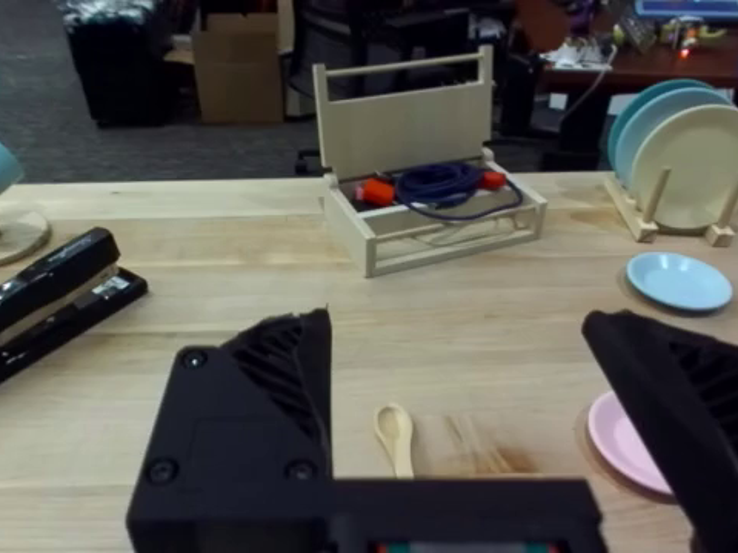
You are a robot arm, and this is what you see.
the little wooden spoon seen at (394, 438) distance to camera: 14.2 inches
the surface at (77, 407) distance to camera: 14.6 inches
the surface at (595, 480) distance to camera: 13.5 inches
